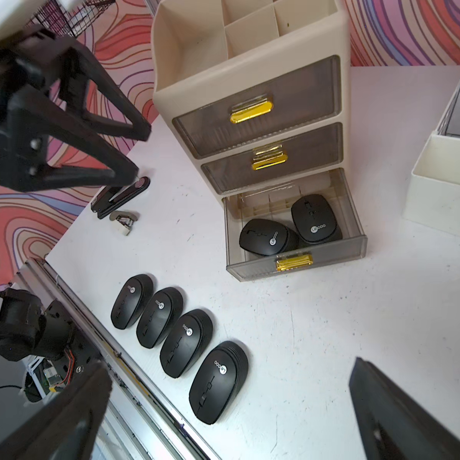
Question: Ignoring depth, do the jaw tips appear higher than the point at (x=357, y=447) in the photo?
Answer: Yes.

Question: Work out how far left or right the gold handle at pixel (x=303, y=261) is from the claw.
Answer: The off-center distance of the gold handle at pixel (x=303, y=261) from the gripper centerline is 9.6 centimeters to the right.

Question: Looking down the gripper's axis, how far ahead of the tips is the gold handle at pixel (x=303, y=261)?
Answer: The along-axis distance from the fingertips to the gold handle at pixel (x=303, y=261) works out to 24.5 centimeters.

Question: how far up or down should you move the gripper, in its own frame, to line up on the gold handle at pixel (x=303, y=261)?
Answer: The up/down move of the end effector in its own frame that lines it up with the gold handle at pixel (x=303, y=261) is 11.2 centimeters down.

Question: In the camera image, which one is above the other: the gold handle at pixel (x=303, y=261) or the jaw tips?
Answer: In the camera image, the gold handle at pixel (x=303, y=261) is above the jaw tips.

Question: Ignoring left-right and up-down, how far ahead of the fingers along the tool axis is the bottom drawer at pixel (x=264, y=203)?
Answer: Depth-wise, along the approach, the bottom drawer at pixel (x=264, y=203) lies in front of the fingers by 38.4 centimeters.

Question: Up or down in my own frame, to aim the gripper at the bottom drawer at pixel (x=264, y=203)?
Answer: In the gripper's own frame, the vertical direction toward the bottom drawer at pixel (x=264, y=203) is down.

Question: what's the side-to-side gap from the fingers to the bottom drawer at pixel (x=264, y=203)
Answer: The lateral offset of the bottom drawer at pixel (x=264, y=203) from the gripper fingertips is 5.4 centimeters to the right.

